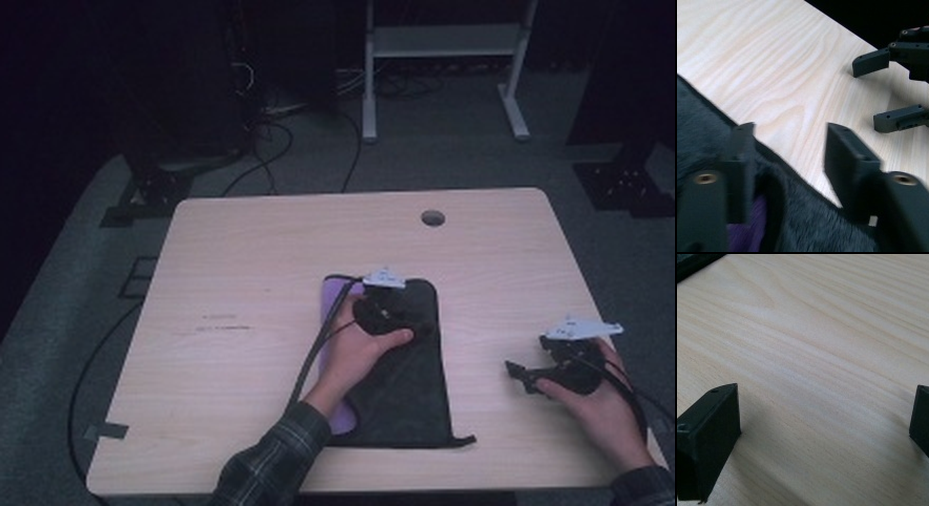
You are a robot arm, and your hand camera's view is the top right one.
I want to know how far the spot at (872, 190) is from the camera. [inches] ~3.1 in
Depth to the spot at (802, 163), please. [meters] ~0.173 m
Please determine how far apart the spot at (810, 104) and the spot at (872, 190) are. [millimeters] ~148 mm
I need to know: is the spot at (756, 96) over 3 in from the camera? yes
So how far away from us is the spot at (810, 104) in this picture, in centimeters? ~21.9 cm
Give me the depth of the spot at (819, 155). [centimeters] ~18.5 cm
